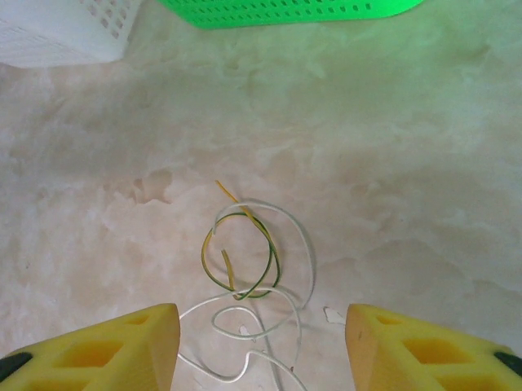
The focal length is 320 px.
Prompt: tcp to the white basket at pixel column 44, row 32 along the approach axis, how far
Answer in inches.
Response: Still 8.0 in.

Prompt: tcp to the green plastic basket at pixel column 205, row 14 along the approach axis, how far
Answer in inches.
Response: Still 7.6 in.

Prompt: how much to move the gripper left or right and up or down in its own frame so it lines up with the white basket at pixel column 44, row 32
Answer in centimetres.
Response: The alignment correction needed for the white basket at pixel column 44, row 32 in the gripper's own frame is 16.4 cm to the left and 8.1 cm up.

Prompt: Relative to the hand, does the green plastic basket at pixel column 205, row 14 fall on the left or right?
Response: Left, no doubt.

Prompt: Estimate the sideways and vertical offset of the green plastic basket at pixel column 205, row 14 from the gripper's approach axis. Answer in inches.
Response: The in-plane displacement from the gripper axis to the green plastic basket at pixel column 205, row 14 amounts to 1.5 in to the left and 3.6 in up.

